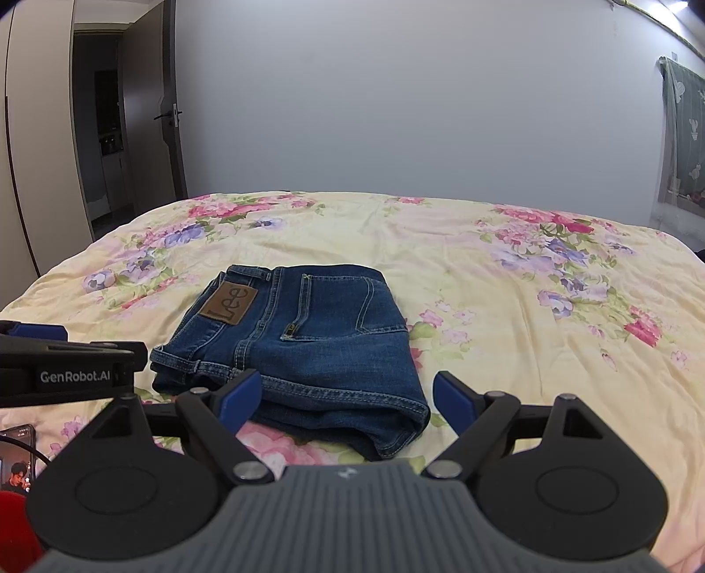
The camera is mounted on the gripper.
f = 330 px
the spot at column 126, row 143 z-depth (inches): 80.2
the spot at column 291, row 230 z-depth (inches): 26.3
depth reading for the spot at column 258, row 135 (inches): 76.2
further back: the spot at column 493, row 442 or the spot at column 217, row 109: spot at column 217, row 109
camera depth of the spot at column 568, row 482 (inches): 1.8
measured depth of the spot at column 146, row 252 (inches): 23.6
